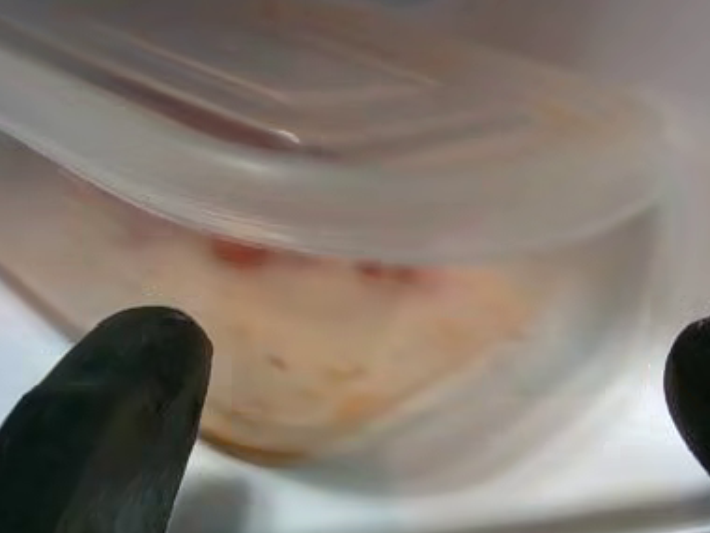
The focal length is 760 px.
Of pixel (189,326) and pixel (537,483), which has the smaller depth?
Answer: Pixel (189,326).
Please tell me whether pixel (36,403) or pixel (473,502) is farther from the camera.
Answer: Pixel (473,502).
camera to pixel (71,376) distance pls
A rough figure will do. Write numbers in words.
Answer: Eight centimetres.
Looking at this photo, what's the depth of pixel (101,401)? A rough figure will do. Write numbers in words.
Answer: Seven centimetres.
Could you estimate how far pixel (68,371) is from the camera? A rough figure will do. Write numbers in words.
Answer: Eight centimetres.
